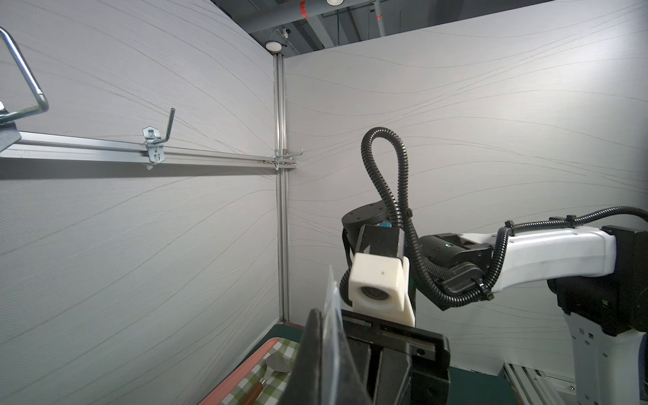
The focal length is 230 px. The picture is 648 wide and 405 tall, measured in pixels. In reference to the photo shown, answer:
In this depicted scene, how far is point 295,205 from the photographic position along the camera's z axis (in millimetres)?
881

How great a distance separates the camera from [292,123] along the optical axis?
2.813ft

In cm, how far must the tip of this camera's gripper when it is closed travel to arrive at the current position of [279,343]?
75.8

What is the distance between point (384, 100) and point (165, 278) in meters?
0.74

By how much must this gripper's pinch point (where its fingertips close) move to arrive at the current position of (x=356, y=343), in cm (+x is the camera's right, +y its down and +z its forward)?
(2.7, 5.6, 7.9)

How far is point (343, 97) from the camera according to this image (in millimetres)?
775

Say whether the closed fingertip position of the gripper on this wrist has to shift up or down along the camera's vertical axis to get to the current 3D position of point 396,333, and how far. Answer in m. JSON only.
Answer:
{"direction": "down", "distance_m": 0.053}

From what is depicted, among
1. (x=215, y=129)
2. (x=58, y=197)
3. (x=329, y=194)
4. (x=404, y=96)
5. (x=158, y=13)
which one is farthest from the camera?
(x=329, y=194)

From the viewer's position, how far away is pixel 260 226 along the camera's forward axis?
77.6 centimetres

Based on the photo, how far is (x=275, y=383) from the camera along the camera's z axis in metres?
0.60

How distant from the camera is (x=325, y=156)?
0.82 m

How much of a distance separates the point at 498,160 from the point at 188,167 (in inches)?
31.28

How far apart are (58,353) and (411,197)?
80.2 cm

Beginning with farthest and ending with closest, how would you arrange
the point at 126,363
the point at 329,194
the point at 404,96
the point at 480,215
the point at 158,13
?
the point at 329,194 > the point at 404,96 > the point at 480,215 > the point at 158,13 > the point at 126,363

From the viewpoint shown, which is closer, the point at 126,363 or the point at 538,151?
the point at 126,363

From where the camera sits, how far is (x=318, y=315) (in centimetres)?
9.1

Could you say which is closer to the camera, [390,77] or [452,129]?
[452,129]

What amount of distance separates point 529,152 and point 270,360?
2.929ft

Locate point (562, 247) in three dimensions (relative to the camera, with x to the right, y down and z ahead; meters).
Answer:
(0.292, 0.059, 0.273)

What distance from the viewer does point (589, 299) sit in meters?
0.32

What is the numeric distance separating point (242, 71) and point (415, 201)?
0.64 metres

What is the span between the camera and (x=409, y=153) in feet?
2.32

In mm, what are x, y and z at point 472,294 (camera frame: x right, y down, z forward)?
(154, 93, 229)

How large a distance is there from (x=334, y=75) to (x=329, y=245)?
0.56m

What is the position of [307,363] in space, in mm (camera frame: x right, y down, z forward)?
(-4, 46, 67)

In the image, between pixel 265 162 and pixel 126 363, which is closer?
pixel 126 363

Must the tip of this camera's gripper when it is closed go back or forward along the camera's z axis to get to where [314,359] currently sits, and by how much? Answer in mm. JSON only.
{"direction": "back", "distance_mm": 27}
